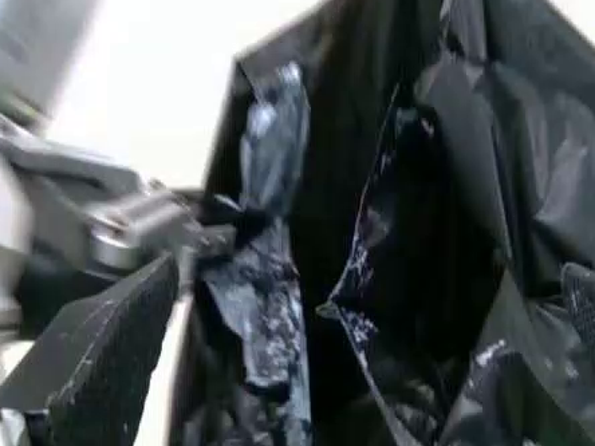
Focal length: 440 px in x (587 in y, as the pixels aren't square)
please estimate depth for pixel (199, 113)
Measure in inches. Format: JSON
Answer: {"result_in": 16.4}
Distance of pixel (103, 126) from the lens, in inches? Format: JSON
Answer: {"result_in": 18.3}
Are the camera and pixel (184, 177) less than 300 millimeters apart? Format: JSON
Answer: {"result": false}
